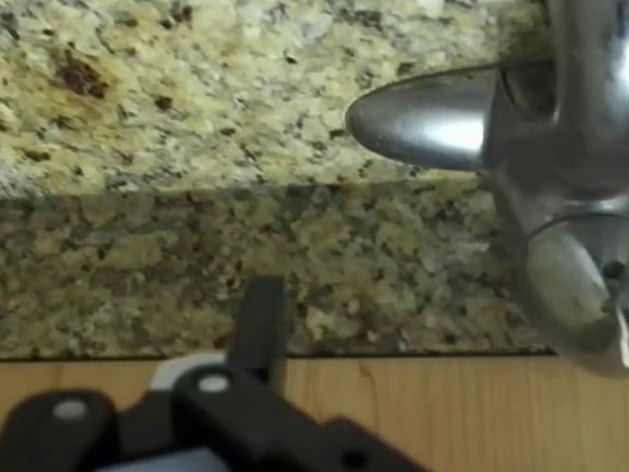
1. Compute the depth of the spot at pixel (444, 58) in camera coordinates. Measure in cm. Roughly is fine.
About 28 cm from the camera.
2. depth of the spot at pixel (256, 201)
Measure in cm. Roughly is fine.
The depth is 36 cm.
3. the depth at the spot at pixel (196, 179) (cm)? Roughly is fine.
It's about 37 cm away.
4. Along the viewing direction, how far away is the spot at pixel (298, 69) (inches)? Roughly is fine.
12 in.
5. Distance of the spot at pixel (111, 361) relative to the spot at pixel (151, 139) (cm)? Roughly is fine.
approx 9 cm
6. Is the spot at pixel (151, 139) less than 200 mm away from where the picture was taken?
No
